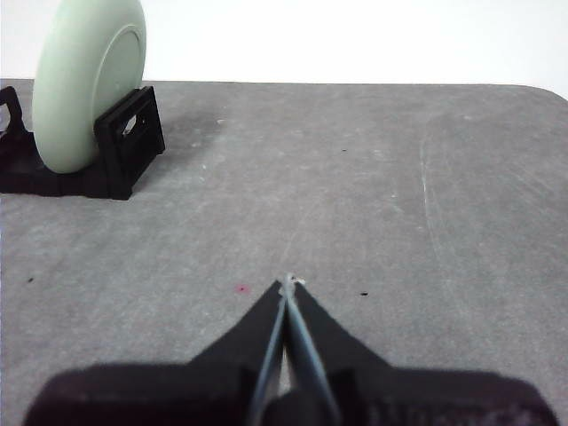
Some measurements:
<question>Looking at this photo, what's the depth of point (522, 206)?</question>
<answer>38.1 cm</answer>
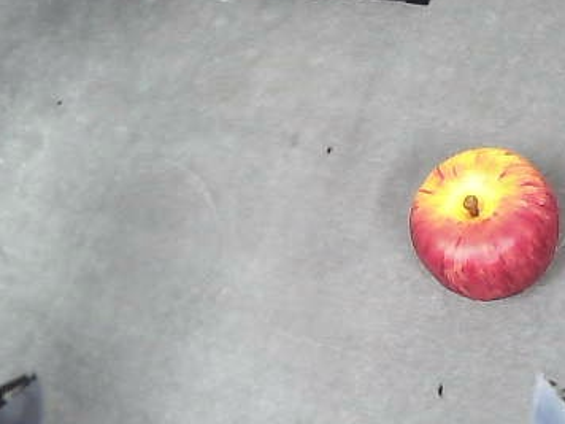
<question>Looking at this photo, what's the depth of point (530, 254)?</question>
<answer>32.5 cm</answer>
